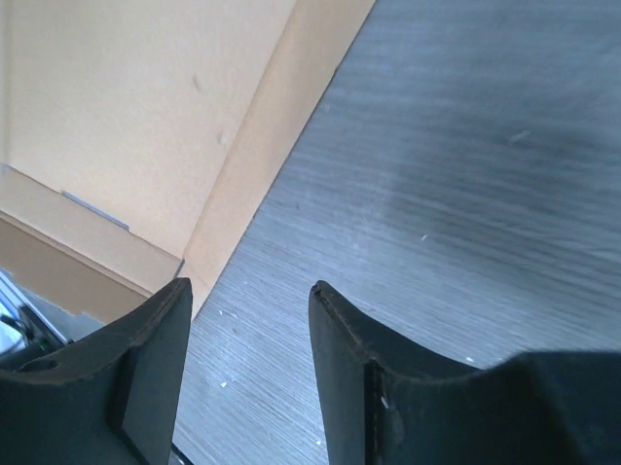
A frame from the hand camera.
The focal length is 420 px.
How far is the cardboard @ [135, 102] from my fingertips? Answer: 146 millimetres
